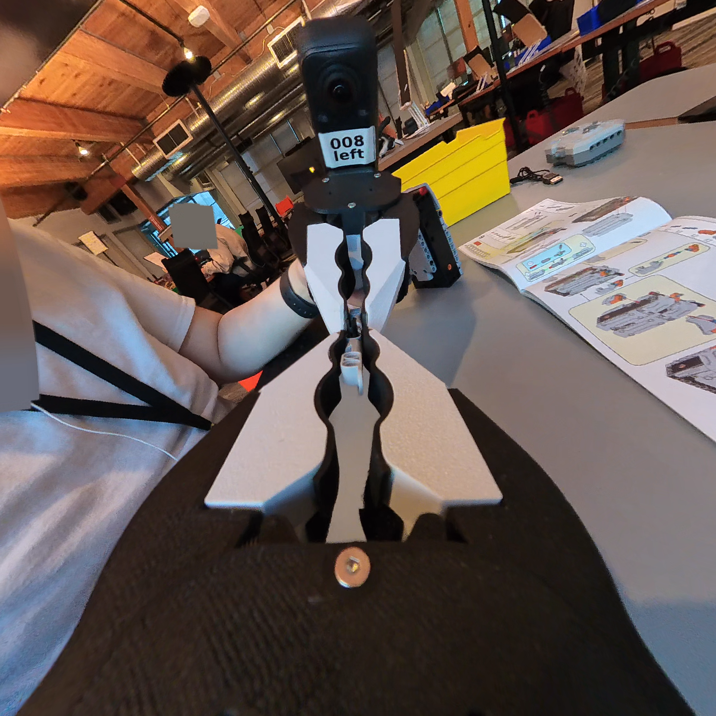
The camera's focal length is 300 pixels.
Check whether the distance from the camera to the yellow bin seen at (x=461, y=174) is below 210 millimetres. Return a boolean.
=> False
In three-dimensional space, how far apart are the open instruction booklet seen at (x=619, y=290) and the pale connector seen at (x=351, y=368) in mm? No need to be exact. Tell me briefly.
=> Estimated: 214 millimetres.
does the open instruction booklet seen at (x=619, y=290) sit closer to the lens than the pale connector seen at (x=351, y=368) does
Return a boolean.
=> False
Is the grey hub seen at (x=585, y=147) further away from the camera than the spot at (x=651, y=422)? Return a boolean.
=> True
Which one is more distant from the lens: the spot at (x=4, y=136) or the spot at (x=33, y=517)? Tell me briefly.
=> It's the spot at (x=4, y=136).
